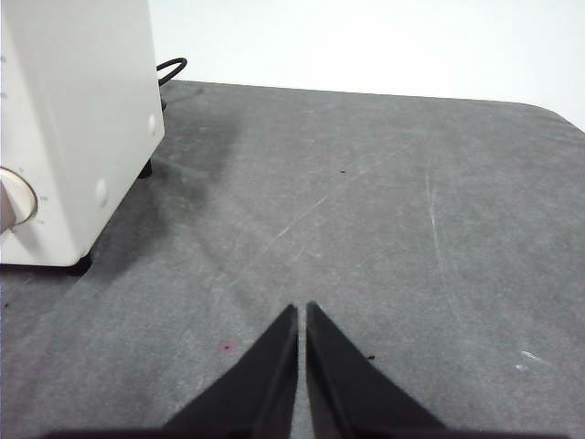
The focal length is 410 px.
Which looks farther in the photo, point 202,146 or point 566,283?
point 202,146

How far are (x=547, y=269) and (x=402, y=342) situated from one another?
6.11 inches

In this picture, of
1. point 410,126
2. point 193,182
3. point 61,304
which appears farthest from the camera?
point 410,126

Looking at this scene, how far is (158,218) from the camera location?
13.78 inches

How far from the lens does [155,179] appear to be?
403mm

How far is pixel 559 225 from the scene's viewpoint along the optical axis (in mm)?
386

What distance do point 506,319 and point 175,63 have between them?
54.0 centimetres

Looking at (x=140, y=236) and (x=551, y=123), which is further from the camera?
(x=551, y=123)

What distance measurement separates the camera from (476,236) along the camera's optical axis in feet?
1.190

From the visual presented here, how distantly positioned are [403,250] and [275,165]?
0.178 meters

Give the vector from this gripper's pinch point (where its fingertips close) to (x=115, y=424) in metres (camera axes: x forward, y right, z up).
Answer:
(0.081, -0.092, -0.072)

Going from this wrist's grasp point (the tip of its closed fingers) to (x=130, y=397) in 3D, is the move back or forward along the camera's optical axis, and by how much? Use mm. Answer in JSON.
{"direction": "forward", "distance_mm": 93}

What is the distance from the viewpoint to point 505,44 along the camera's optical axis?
63.8 cm

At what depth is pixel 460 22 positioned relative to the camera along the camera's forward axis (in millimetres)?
622

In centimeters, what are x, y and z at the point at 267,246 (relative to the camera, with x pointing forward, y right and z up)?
(32.9, -2.6, -2.3)

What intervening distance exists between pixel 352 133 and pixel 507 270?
28.1 centimetres

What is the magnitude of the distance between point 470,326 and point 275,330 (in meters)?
0.215

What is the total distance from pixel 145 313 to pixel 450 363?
7.51 inches

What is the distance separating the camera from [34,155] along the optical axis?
0.702ft

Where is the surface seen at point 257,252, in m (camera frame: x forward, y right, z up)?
(0.322, -0.033, -0.027)

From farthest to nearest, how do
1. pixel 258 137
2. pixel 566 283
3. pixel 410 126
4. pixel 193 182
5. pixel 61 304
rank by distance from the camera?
pixel 410 126 → pixel 258 137 → pixel 193 182 → pixel 566 283 → pixel 61 304

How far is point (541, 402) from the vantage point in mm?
231

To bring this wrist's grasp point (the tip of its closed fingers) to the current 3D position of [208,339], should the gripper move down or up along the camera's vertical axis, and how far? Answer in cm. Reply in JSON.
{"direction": "down", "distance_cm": 4.4}

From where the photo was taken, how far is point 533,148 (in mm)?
540

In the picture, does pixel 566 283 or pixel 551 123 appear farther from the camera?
pixel 551 123

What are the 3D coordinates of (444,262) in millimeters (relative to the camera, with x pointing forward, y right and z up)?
(328, 115, -36)

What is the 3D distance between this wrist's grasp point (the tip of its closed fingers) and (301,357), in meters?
0.130
